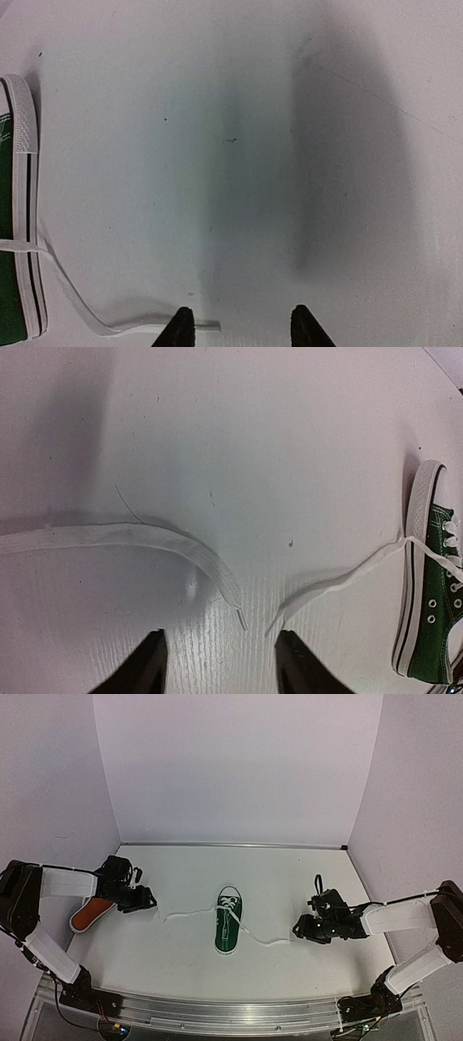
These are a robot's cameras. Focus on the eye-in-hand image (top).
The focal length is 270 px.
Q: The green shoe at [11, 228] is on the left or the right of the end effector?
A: left
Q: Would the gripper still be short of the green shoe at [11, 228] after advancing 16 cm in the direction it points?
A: no
